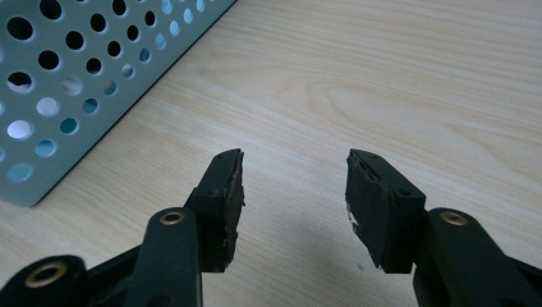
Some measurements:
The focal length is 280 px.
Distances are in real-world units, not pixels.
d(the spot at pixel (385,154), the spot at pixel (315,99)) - 5.3cm
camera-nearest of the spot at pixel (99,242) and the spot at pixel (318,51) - the spot at pixel (99,242)
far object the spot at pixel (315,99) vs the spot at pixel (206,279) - the spot at pixel (315,99)
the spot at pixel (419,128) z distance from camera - 15.5cm
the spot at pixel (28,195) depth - 13.8cm
